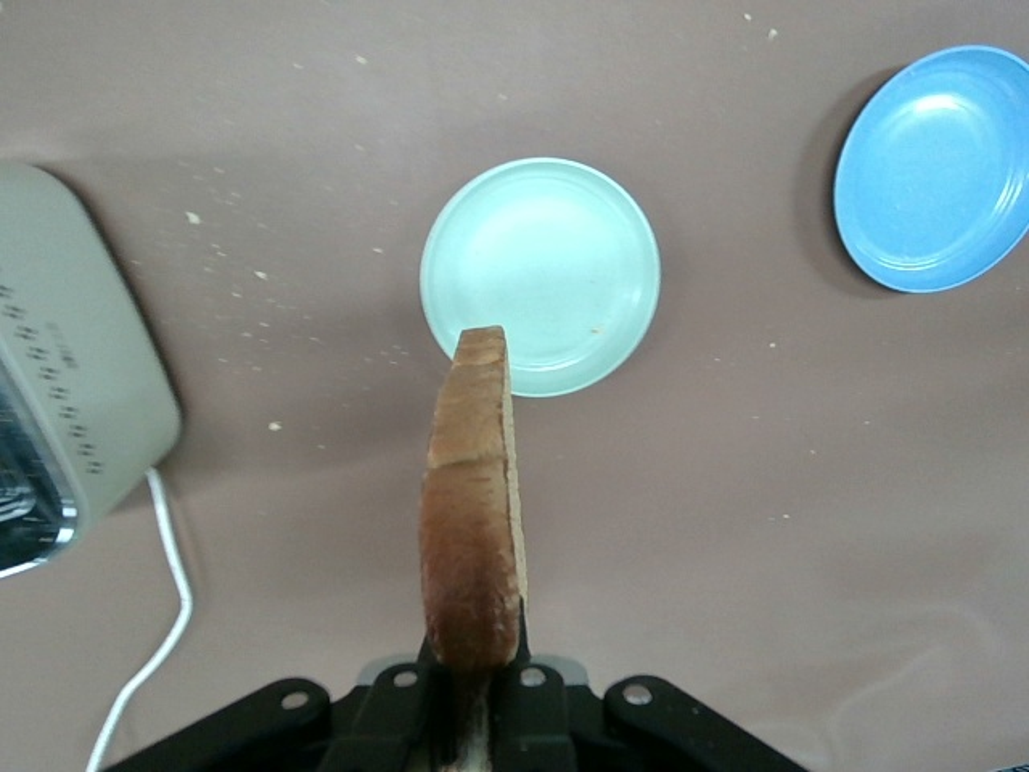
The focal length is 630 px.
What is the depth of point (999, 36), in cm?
51.4
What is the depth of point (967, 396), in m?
0.63
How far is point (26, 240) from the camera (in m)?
0.39
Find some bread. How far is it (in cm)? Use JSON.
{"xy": [470, 534], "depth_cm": 11.0}
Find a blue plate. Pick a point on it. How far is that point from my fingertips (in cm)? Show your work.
Where the fingertips would meet: at (480, 628), depth ≈ 16.4 cm
Blue plate: at (934, 160), depth ≈ 53.7 cm
Ahead = object depth − fingertip depth = 53.7 − 16.4 = 37.3 cm
Right of the fingertips ≈ 37.1 cm
Down from the fingertips ≈ -26.5 cm
Total distance = √(ahead² + right² + down²) = √(37.3² + 37.1² + (-26.5)²) = 58.9 cm
